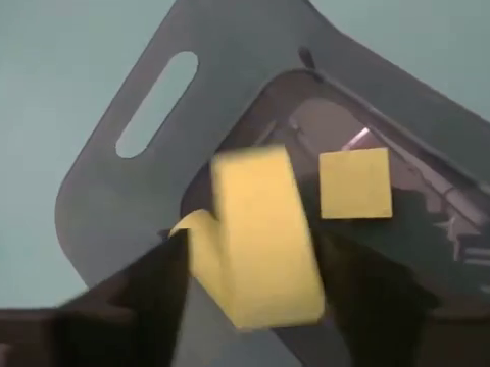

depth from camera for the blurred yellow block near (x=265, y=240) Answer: About 0.105 m.
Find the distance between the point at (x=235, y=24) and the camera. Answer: About 0.200 m.
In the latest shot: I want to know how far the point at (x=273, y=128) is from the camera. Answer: About 0.186 m.
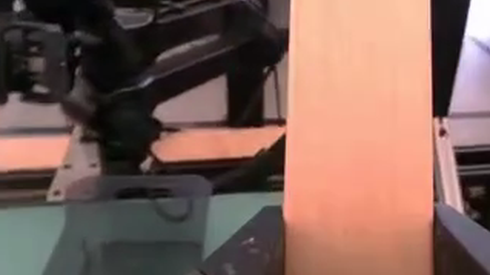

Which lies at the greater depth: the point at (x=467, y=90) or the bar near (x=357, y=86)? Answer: The point at (x=467, y=90).
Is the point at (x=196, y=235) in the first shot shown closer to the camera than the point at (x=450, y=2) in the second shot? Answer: Yep.
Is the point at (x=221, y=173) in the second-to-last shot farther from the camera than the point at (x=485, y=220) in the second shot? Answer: Nope.
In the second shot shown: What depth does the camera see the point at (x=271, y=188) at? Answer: About 0.598 m.
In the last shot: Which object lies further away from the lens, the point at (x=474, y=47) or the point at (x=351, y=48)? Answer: The point at (x=474, y=47).
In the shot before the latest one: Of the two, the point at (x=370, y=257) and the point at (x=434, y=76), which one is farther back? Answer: The point at (x=434, y=76).
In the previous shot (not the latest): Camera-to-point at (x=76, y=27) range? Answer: About 0.259 m.
